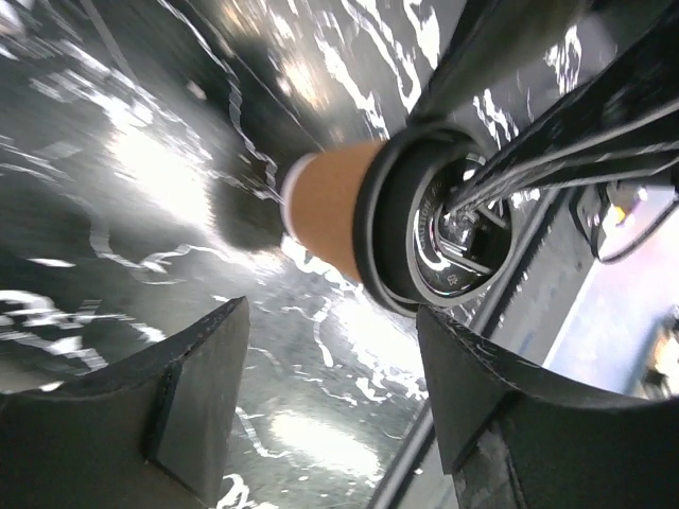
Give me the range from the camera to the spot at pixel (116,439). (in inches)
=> 2.4 in
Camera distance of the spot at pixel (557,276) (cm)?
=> 45.1 cm
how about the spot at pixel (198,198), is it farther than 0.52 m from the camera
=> no
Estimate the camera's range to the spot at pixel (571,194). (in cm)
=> 44.0 cm
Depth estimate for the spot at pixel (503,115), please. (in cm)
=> 34.6 cm
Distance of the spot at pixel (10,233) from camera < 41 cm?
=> yes
